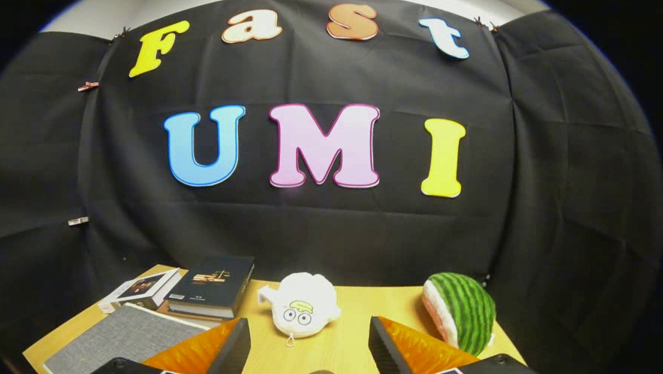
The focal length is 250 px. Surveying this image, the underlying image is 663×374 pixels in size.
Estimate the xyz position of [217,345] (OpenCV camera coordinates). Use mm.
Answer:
(-56, 88, 88)

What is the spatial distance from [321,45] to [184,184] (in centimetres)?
82.0

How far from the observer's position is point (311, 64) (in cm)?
81.6

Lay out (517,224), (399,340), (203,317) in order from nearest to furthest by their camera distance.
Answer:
1. (399,340)
2. (203,317)
3. (517,224)

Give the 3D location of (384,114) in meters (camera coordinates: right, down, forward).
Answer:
(0.187, -0.301, 0.834)

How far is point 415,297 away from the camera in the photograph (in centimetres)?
64.4

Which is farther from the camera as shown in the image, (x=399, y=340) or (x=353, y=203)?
(x=353, y=203)

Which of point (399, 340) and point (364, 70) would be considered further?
point (364, 70)

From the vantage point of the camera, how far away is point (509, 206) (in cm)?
86.2

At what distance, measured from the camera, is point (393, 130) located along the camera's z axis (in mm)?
838

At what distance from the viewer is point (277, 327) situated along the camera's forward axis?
0.448 meters

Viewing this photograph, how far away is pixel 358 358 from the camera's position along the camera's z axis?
1.280 feet

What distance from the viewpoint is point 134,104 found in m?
0.805

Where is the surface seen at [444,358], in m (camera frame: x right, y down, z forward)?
(0.053, 0.083, 0.074)

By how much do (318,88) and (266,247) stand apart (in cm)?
68.8

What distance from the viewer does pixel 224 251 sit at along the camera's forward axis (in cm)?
85.7

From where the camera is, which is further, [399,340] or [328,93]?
[328,93]

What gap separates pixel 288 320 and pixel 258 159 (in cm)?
61.0

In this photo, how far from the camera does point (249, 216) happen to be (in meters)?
0.851

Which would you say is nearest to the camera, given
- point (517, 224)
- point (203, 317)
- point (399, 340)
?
point (399, 340)

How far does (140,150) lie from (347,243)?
0.973m

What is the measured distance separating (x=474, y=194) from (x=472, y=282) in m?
0.506

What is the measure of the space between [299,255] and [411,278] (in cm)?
45.8
